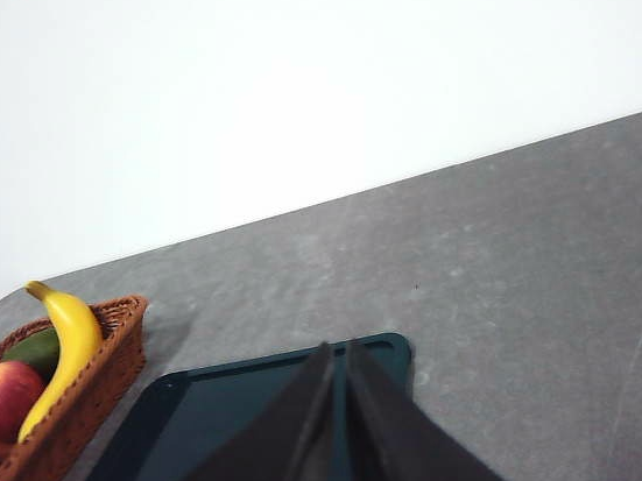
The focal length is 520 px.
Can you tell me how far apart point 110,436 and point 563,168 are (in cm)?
55.4

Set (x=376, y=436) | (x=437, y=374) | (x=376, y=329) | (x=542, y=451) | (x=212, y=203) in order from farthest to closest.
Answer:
(x=212, y=203) > (x=376, y=329) > (x=437, y=374) > (x=542, y=451) > (x=376, y=436)

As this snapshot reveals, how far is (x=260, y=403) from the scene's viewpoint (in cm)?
44.5

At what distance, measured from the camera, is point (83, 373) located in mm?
476

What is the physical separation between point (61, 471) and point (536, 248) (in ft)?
1.524

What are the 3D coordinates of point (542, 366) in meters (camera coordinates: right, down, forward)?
(0.153, 0.087, 0.363)

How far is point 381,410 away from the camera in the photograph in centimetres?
8.8

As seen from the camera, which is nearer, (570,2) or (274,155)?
(570,2)

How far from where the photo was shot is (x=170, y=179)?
0.848 meters

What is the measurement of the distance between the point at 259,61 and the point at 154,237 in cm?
36.2

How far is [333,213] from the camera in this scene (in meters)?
0.746

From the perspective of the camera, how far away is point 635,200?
1.613ft

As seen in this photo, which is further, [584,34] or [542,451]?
[584,34]

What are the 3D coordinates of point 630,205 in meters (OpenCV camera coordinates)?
(0.291, -0.033, 0.486)

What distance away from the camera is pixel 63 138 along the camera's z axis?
2.805ft

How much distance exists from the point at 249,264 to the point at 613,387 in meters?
0.474

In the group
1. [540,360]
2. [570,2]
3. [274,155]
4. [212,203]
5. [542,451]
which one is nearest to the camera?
[542,451]

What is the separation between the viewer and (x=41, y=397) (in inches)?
19.62

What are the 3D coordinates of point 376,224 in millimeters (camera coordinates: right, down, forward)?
(71, -21, 664)

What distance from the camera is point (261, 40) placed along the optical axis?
0.715 m

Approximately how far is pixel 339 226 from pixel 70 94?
471 millimetres

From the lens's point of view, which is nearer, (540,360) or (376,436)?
(376,436)

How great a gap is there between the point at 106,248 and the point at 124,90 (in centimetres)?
29.3
